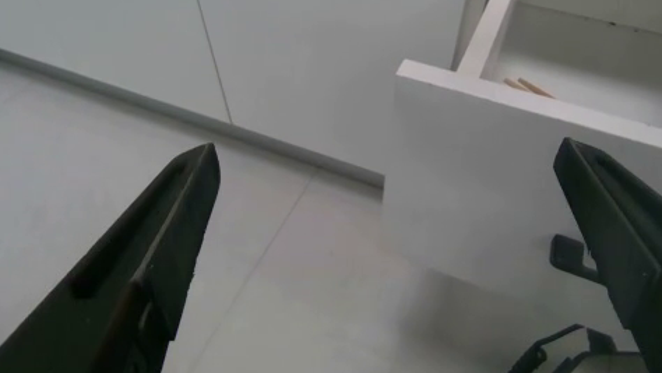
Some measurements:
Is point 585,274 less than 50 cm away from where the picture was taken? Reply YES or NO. YES
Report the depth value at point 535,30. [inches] 22.5 in
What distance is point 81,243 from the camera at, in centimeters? 79.4 cm
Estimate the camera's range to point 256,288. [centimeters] 73.4 cm
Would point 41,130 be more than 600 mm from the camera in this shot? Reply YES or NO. YES
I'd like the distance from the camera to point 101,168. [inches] 35.0 in
